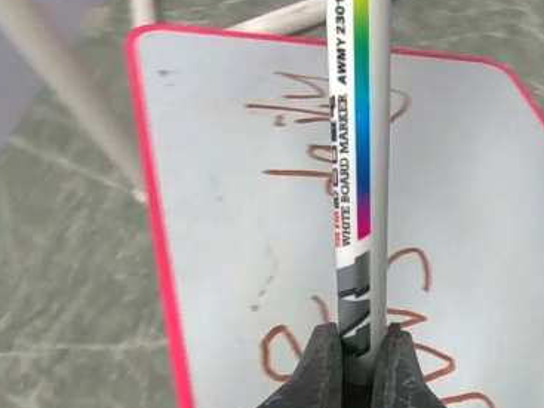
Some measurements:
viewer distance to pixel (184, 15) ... 77.0 centimeters
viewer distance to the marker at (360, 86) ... 10.3 centimeters
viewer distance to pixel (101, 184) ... 64.8 centimeters
